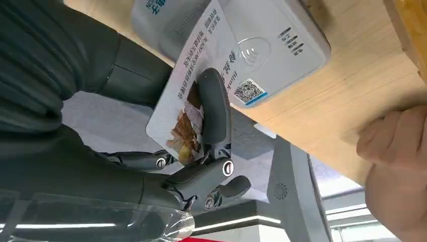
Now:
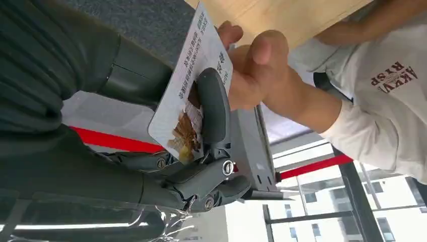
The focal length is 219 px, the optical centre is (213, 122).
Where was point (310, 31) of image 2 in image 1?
out of view
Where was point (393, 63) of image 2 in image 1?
out of view
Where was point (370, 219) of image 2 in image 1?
out of view
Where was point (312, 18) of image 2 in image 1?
out of view
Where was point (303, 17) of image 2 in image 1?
out of view
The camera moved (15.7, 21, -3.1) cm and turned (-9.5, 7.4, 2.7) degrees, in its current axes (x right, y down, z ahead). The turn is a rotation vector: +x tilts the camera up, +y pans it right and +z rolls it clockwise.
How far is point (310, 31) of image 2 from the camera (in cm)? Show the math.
Match in image 1: out of view, so can't triangulate
Depth ~ 50.5 cm
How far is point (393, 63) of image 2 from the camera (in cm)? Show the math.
Match in image 1: out of view, so can't triangulate
Depth ~ 56.7 cm
